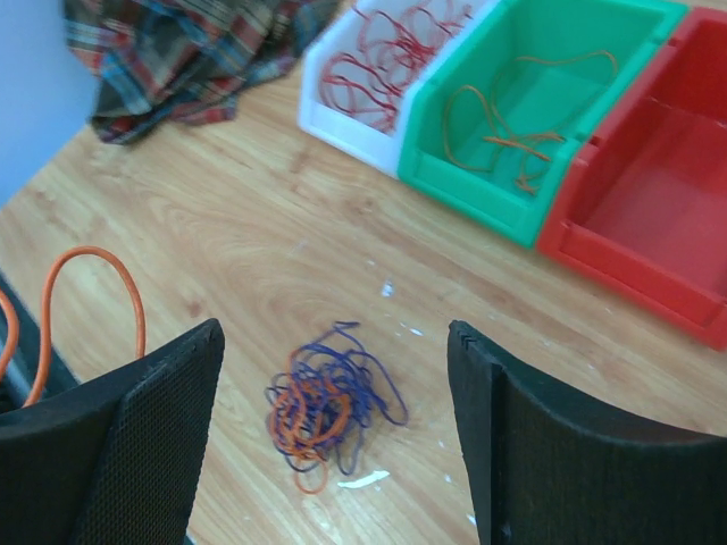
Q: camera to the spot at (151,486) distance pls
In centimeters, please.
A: The spot at (151,486) sits about 9.6 centimeters away.
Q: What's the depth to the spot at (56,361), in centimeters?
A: That's 44.9 centimeters.
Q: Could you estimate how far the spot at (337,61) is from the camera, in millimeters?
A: I'd say 421 millimeters.
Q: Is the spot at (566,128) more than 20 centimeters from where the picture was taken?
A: yes
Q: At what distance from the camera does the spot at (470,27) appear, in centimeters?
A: Roughly 36.6 centimeters.
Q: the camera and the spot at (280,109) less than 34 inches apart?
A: yes
